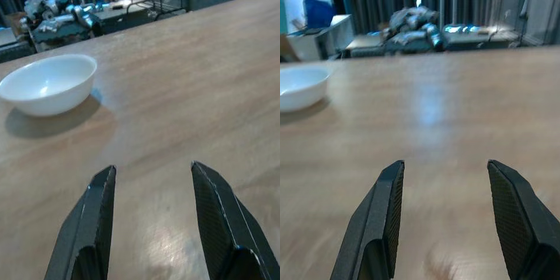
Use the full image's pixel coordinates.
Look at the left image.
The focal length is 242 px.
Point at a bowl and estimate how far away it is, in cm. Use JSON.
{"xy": [48, 83], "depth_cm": 42.1}
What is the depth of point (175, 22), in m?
0.67
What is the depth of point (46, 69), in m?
0.42
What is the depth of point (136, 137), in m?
0.29
